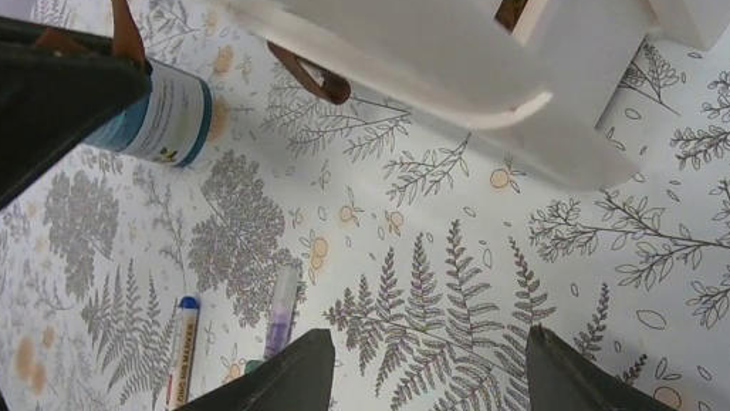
Operator: Along the gripper's pointing direction, would the pen at (188, 309) lie beyond a 23 cm advance?
A) No
B) Yes
Robot: A
Operator: sideways move needed to align with the pen at (188, 309)?
A) left: 15.1 cm
B) right: 15.1 cm
Robot: A
